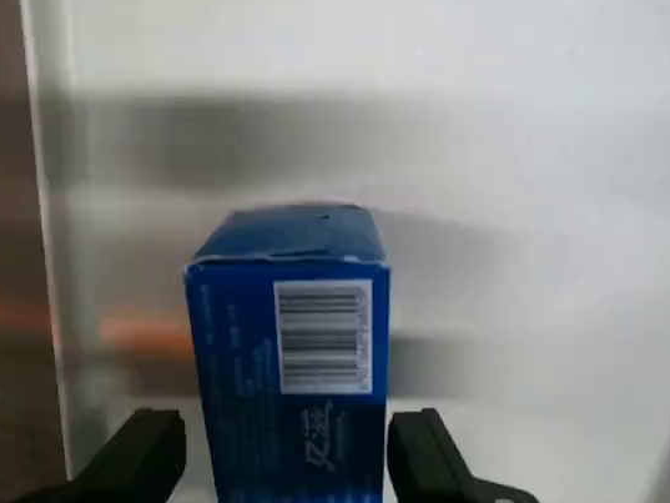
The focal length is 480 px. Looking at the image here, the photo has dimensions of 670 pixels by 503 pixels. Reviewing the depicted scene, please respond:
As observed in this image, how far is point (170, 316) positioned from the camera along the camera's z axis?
196mm

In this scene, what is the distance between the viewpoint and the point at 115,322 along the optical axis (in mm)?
197

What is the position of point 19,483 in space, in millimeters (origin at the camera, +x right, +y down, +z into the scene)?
(-157, 115, 228)

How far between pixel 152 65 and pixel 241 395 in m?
0.116

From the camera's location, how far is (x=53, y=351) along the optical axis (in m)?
0.204

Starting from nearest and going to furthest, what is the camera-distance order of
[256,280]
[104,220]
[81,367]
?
[256,280] → [104,220] → [81,367]

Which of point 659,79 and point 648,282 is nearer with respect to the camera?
point 659,79

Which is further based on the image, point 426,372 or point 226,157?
point 426,372

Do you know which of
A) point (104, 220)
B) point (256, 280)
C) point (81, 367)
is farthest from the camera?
point (81, 367)

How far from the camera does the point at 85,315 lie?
197 mm

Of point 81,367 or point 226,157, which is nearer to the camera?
point 226,157

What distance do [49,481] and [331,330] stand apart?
194 mm

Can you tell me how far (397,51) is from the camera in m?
0.163

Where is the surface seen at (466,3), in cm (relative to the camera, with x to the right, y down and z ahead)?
(4.2, -8.0, 15.8)

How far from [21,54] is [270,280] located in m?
0.129

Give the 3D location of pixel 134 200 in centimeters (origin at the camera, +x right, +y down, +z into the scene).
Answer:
(-7.6, -1.9, 18.1)

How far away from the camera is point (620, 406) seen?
0.660 feet

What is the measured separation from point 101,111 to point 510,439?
0.692 ft

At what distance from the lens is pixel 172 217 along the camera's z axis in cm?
18.3

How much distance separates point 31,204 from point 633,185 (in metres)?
0.224

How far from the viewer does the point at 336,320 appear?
12.7 centimetres

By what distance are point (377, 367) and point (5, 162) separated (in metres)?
0.159

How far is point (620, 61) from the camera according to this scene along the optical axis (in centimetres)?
16.2
